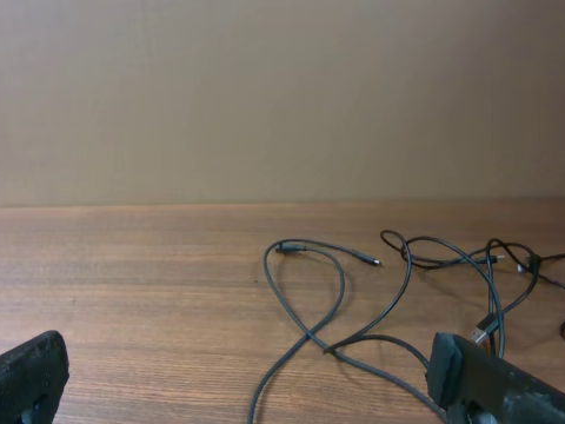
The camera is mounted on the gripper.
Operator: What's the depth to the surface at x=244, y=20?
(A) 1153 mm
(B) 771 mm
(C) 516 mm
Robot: C
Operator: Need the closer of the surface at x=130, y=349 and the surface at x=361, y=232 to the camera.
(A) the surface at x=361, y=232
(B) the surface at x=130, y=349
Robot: B
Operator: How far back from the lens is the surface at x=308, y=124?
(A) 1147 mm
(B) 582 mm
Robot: B
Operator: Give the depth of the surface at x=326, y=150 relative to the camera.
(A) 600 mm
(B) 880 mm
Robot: A
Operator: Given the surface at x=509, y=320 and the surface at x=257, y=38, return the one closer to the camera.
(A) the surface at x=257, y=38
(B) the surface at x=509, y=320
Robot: B
